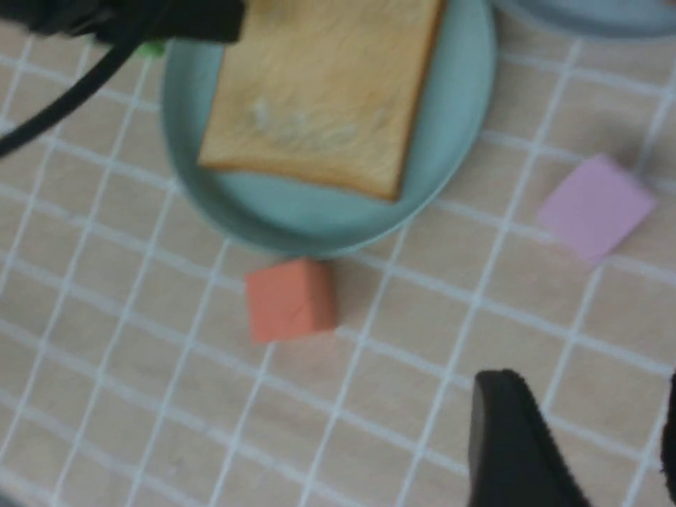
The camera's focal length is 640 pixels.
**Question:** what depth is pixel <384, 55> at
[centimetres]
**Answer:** 33.2 cm

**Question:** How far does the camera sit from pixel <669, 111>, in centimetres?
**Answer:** 30.5 cm

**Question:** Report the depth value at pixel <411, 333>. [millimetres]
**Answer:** 331 mm

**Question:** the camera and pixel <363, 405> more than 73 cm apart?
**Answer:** No

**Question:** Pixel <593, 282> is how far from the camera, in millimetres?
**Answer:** 307 mm

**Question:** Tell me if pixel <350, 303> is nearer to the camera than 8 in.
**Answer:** No

